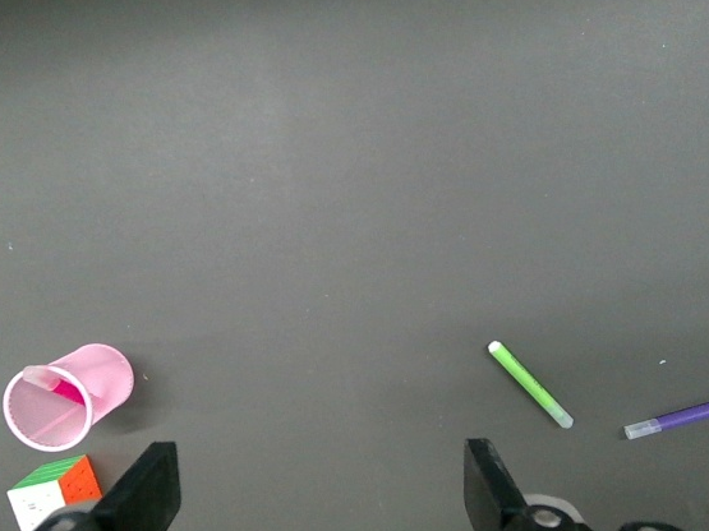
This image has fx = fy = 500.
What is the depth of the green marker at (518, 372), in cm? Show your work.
True span ≈ 13.4 cm
Opposite edges: (490, 343), (571, 427)
Span in pixels = √((571 - 490)² + (427 - 343)²) = 117 px
Distance = focal length × true span / span in pixels = 500 × 13.4 / 117 = 57.3 cm
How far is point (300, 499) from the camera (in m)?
0.591
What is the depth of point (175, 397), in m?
0.577
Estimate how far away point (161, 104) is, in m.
0.528
